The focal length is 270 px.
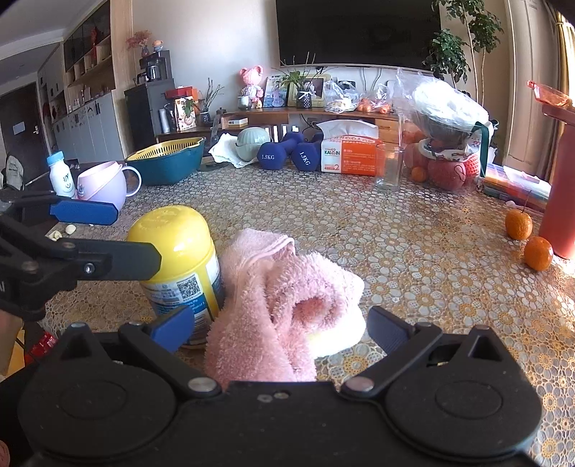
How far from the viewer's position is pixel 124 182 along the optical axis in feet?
1.458

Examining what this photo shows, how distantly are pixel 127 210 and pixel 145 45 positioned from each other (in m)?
2.807

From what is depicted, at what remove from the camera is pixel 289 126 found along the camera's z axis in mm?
1908

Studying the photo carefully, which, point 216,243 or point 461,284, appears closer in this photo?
point 461,284

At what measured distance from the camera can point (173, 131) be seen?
2229 millimetres

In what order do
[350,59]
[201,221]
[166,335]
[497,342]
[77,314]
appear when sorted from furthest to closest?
[350,59]
[77,314]
[201,221]
[166,335]
[497,342]

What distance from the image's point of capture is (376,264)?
0.941 ft

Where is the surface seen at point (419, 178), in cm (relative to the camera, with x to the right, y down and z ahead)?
(27.6, -13.6, 48.2)

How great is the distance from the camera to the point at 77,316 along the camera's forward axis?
0.236m

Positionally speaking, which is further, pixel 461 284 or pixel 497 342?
pixel 461 284

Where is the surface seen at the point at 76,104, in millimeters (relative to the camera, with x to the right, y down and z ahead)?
(-3195, -2169, 2749)

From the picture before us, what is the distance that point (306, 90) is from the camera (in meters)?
1.720

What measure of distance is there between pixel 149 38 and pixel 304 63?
1.885 meters

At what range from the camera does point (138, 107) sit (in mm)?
2170

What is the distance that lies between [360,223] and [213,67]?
2.409 metres

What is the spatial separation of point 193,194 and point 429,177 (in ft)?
1.540

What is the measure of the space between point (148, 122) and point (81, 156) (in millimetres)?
1993

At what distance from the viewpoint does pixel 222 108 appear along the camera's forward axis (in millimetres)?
2143

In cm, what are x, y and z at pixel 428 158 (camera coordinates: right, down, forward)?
(28.7, -17.1, 45.2)

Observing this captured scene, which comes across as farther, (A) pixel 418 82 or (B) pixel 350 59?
(B) pixel 350 59

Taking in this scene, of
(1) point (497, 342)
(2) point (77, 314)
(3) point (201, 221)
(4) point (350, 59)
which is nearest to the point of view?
(1) point (497, 342)

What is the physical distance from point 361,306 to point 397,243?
0.410 ft

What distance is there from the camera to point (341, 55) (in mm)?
1503
